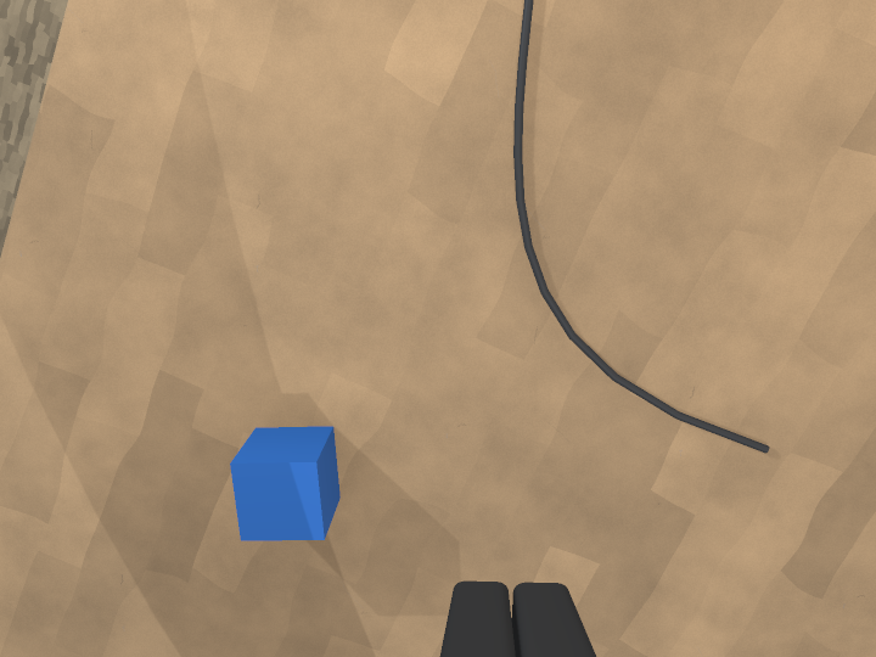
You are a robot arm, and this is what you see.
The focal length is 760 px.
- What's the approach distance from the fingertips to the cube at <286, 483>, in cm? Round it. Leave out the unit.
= 25
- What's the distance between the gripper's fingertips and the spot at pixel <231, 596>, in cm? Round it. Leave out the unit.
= 40
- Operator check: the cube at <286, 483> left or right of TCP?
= left
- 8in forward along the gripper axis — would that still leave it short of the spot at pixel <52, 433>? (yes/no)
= yes
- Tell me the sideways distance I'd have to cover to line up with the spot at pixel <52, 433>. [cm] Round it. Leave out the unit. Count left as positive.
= 24
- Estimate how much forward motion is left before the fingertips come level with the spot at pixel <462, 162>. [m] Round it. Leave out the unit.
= 0.29
